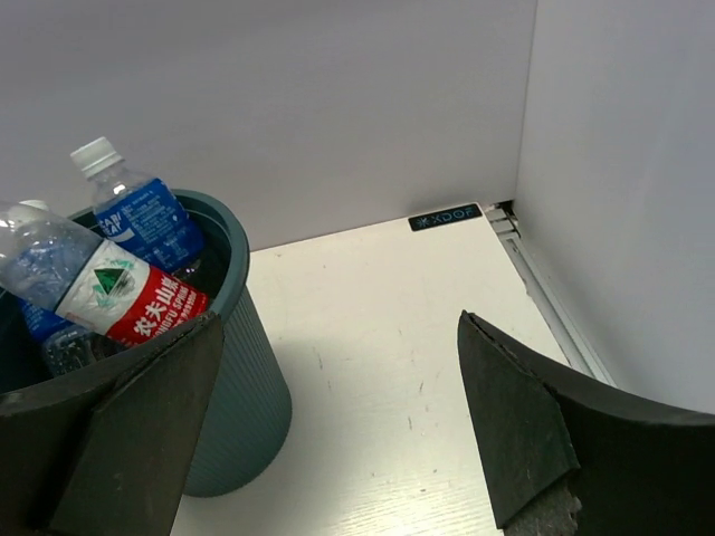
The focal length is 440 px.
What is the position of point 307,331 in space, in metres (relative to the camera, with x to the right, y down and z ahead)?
(-0.065, 0.074, 0.574)

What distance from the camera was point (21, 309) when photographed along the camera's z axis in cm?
35.1

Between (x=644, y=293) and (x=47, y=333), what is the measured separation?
0.530m

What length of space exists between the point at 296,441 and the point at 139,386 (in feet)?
1.353

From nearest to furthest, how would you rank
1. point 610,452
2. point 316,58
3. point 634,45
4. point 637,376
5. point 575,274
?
1. point 610,452
2. point 634,45
3. point 637,376
4. point 316,58
5. point 575,274

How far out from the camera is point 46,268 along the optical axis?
28.7 centimetres

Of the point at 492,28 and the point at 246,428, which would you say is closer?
the point at 246,428

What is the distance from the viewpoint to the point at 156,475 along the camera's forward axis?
0.103 m

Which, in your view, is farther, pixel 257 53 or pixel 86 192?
pixel 86 192

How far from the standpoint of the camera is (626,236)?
0.435 metres

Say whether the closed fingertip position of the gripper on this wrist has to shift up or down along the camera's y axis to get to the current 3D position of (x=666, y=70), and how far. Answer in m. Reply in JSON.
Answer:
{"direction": "up", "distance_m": 0.179}

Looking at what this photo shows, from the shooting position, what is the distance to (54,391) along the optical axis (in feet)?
0.266

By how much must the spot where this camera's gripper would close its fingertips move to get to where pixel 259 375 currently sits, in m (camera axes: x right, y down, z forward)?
(-0.081, 0.074, 0.241)

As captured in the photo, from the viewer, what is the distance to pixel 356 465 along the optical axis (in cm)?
44.8

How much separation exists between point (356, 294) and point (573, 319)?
11.04 inches

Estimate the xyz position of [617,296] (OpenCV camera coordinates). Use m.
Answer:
(0.281, 0.024, 0.470)

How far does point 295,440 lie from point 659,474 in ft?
1.517

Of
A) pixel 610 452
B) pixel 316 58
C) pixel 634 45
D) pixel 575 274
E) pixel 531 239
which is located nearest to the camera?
pixel 610 452

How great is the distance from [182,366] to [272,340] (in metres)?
0.465

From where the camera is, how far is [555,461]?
0.257 ft

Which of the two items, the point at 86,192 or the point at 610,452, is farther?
the point at 86,192

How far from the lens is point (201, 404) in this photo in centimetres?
13.2

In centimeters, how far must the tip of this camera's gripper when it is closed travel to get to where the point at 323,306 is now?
45.1

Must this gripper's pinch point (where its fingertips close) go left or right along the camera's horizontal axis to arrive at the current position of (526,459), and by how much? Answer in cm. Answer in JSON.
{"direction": "right", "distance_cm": 4.2}

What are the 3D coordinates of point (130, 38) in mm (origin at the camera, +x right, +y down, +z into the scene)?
(-244, -253, 463)

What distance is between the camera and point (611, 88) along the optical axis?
0.411 meters

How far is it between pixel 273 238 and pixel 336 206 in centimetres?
11.3
